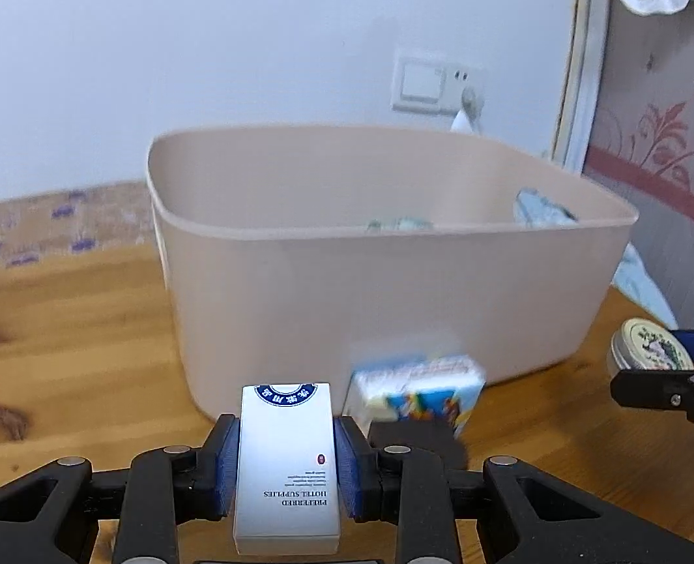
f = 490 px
For the surface at [238, 101] and the white box located at [287, 464], which is farther from the camera? -> the surface at [238, 101]
Tell me the distance from the viewpoint to the beige bin located at [392, 302]. Report lengths in inches. -> about 8.3 inches
Need to know if the surface at [294, 96] is further from the camera than the surface at [29, 15]. Return a boolean. -> true
nearer the camera? the surface at [227, 360] or the surface at [566, 2] -> the surface at [227, 360]
